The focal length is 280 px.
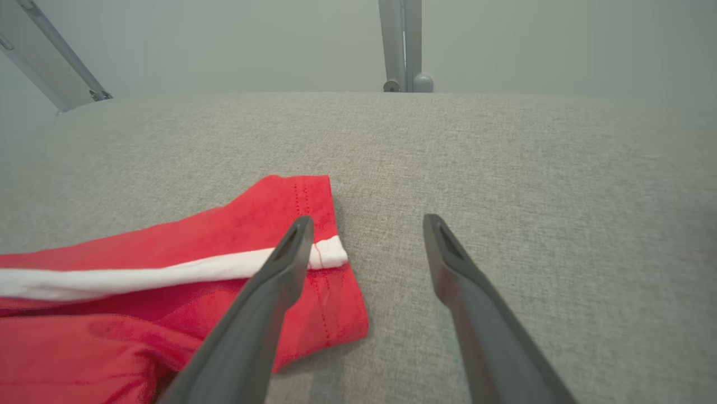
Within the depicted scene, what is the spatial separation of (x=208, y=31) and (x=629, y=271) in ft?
2.46

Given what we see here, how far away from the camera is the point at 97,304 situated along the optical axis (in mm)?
136

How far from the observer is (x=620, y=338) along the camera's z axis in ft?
0.33

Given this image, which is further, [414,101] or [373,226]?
[414,101]

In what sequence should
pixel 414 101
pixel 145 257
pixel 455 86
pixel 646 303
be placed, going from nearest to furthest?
pixel 646 303 → pixel 145 257 → pixel 414 101 → pixel 455 86

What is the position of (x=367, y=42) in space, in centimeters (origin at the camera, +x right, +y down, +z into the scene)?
(1.9, -29.1, 50.3)

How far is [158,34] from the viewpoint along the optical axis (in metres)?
0.62

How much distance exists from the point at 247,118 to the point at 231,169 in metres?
0.07

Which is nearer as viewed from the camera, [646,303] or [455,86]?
[646,303]

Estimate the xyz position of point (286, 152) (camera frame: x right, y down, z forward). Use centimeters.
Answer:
(-5.5, -3.8, 21.5)

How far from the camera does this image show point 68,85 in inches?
31.05

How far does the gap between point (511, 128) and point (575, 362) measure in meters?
0.15

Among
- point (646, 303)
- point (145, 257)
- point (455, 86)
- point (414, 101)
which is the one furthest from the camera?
point (455, 86)

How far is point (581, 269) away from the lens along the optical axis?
12.0 centimetres

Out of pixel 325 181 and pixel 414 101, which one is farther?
pixel 414 101

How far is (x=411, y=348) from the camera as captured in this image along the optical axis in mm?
113

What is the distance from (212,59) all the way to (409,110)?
2.012ft

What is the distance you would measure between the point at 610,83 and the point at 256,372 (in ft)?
2.00

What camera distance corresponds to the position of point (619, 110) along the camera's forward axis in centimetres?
18.9

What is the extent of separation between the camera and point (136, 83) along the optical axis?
2.562 feet

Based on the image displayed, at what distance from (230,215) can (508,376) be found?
6.13 inches

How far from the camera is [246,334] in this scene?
0.06 metres

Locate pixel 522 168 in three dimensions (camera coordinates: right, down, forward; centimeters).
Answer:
(10.0, -2.0, 16.5)
